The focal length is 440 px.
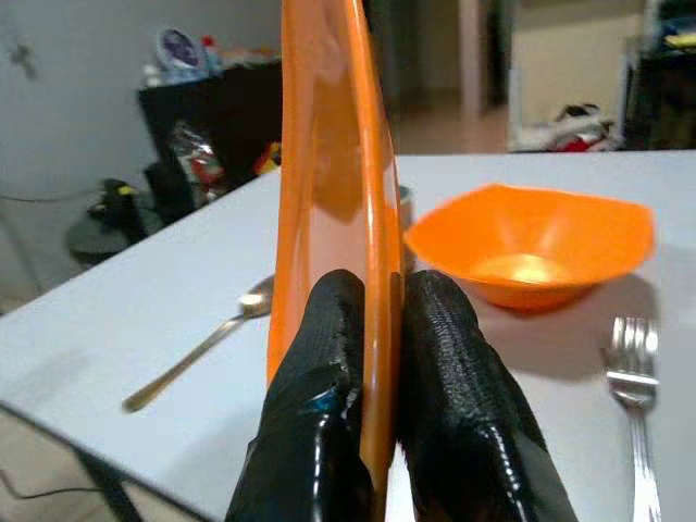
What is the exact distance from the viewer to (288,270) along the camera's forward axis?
0.219m

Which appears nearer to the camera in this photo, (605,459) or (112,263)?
(605,459)

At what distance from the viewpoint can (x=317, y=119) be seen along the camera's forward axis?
169mm

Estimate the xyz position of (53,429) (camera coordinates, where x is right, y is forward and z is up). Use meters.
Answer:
(-0.223, 0.330, -0.131)

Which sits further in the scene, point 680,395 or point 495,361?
point 680,395

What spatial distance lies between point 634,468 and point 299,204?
21.6cm

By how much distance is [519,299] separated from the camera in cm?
32.7

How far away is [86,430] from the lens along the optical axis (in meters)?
0.318

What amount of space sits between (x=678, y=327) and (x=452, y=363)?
322 millimetres

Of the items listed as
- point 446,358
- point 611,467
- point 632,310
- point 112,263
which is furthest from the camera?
point 112,263

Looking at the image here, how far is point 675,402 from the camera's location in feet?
0.824

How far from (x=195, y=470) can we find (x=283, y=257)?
0.155 m

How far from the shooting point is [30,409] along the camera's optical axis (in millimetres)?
356

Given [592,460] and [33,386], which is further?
[33,386]

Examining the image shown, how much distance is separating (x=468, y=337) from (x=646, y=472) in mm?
223

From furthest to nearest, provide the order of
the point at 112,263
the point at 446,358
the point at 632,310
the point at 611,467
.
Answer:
1. the point at 112,263
2. the point at 632,310
3. the point at 611,467
4. the point at 446,358

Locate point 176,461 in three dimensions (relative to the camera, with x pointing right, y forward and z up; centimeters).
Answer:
(-11.0, 27.9, -13.2)

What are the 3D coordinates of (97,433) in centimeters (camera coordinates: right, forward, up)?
(-18.0, 31.3, -12.7)

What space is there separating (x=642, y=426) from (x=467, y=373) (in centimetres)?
24.5

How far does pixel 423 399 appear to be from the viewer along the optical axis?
6.3cm

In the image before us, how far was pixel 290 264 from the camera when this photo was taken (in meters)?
0.217

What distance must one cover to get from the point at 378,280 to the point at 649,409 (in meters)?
0.261

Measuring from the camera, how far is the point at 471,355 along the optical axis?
64mm
